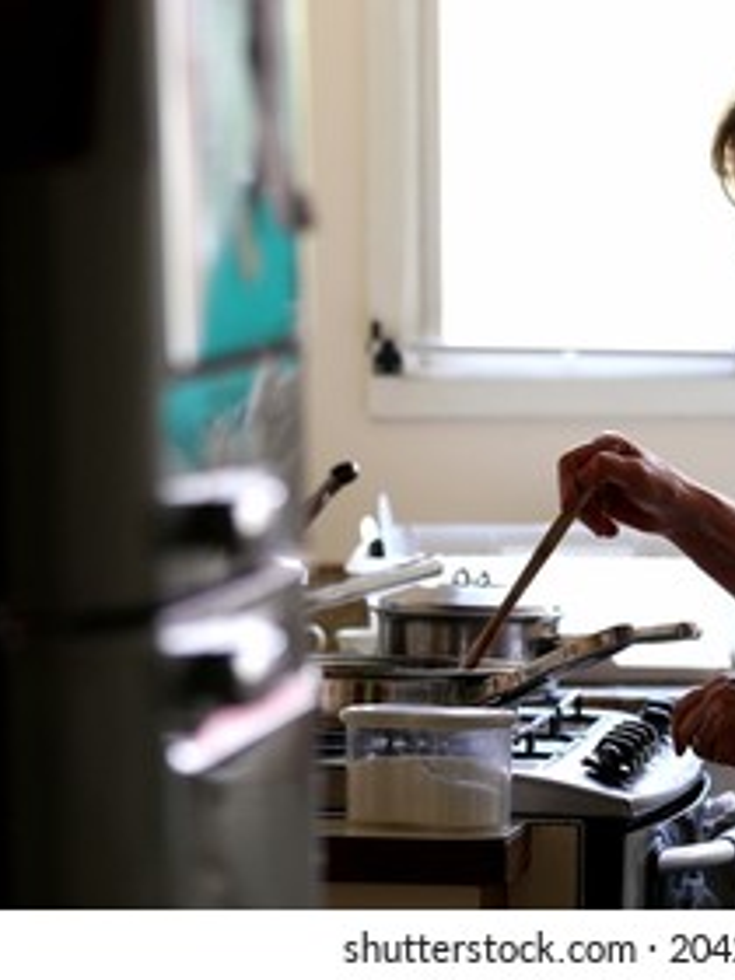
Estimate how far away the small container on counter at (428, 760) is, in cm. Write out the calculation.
Edge pixels: (344, 768), (510, 768)
Real size ≈ 12.8 cm
Size in pixels = 510 - 344 = 166 px
Focal length ≈ 4190 px
Depth = focal length · real size / size in pixels = 4190 · 12.8 / 166 = 323.1 cm
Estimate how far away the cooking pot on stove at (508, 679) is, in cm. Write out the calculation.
Edge pixels: (320, 679), (699, 638)
Real size ≈ 32.1 cm
Size in pixels = √((699 - 320)² + (679 - 638)²) = 381 px
Depth = focal length · real size / size in pixels = 4190 · 32.1 / 381 = 353.0 cm
